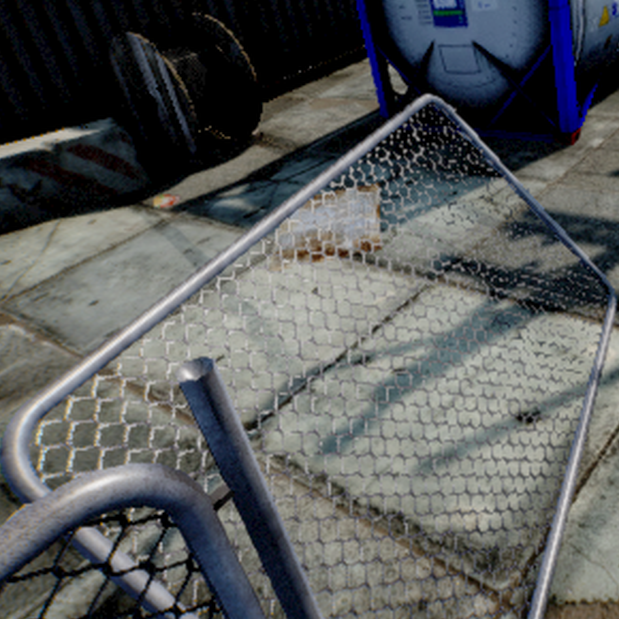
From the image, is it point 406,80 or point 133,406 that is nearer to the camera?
point 133,406

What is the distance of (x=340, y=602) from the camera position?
340 cm

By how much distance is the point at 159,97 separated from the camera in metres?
9.31

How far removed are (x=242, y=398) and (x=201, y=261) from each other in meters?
2.44

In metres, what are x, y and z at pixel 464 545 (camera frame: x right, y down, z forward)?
(0.79, 1.16, 3.41)

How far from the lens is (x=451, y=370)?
14.9ft

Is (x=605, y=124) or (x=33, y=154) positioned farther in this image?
(x=33, y=154)

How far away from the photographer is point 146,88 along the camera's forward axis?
31.0ft

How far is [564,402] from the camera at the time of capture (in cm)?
398

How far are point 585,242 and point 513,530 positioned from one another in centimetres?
293

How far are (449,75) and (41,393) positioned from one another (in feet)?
23.1

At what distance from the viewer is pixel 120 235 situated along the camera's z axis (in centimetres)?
825

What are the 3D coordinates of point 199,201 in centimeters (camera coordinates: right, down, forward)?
(-123, -134, 857)

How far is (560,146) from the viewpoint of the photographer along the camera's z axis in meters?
7.24

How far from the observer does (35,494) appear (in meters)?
2.15

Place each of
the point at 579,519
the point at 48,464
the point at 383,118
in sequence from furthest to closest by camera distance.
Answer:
the point at 383,118, the point at 48,464, the point at 579,519

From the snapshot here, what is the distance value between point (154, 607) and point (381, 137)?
2701 mm

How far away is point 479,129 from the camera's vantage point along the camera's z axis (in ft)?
26.5

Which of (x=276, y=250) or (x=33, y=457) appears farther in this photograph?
(x=276, y=250)

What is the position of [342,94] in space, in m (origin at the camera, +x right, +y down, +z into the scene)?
(0.60, -3.63, 11.33)

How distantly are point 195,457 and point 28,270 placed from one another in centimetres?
430

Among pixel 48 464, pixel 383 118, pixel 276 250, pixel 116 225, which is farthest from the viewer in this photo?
pixel 383 118

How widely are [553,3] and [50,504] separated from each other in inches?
274
